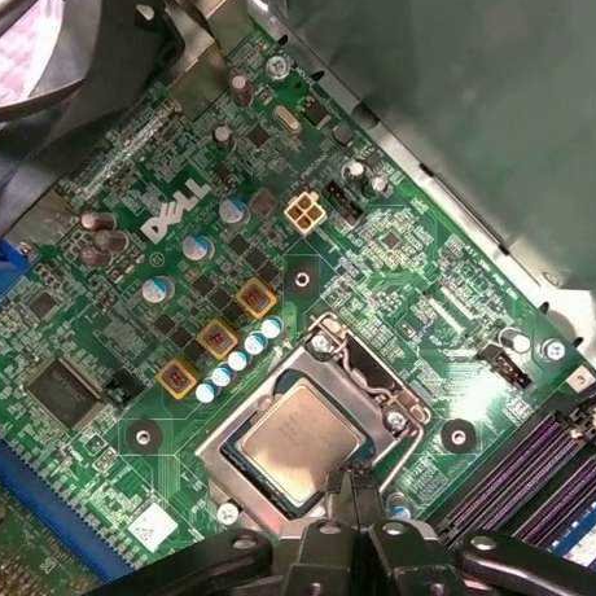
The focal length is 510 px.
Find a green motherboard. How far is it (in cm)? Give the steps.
Location: (388, 264)
Endpoints: (84, 518), (417, 186)
Span in pixels = √((417 - 84)² + (518 - 186)²) = 470 px
Physical span ≈ 16.0 cm
Distance from the camera = focal length · physical span / span in pixels = 510 · 16.0 / 470 = 17.4 cm
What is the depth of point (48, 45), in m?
0.111
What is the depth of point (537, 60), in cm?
9.2
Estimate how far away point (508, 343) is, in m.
0.169
